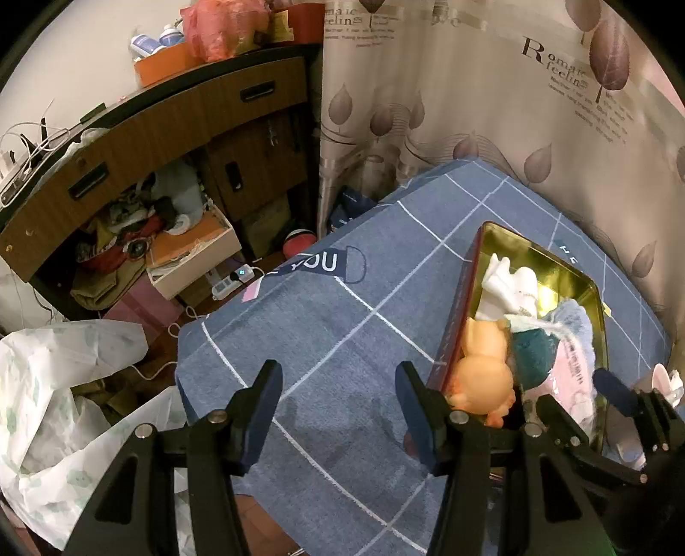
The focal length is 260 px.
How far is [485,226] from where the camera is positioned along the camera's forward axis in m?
0.235

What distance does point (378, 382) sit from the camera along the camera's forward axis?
196mm

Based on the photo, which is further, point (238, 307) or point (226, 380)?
point (238, 307)

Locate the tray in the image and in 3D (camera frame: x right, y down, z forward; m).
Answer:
(557, 270), at (0.255, -0.029, 0.226)

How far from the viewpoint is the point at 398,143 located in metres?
0.557

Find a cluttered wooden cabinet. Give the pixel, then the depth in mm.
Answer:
(150,150), 364 mm

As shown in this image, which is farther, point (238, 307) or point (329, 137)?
point (329, 137)

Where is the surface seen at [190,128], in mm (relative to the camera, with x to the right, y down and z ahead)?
(-307, -346, 400)

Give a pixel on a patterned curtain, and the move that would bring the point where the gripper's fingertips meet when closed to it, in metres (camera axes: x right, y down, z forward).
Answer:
(471,107), offset (0.254, -0.391, 0.225)

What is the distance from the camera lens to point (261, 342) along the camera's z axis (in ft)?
0.689

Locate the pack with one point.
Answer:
[570, 368]

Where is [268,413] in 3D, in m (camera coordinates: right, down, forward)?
(-0.027, 0.046, 0.092)

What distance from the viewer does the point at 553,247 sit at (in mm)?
294

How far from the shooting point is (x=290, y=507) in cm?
13.7

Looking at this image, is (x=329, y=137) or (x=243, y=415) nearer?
(x=243, y=415)

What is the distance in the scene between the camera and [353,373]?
20.0 centimetres

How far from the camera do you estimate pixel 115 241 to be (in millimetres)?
566

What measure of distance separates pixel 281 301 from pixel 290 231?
784mm

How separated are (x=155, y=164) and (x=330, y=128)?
1.234ft

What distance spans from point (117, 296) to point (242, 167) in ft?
1.707

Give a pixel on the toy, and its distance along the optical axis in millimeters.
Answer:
(484, 372), 157 millimeters

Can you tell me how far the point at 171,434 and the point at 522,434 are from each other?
0.382 feet
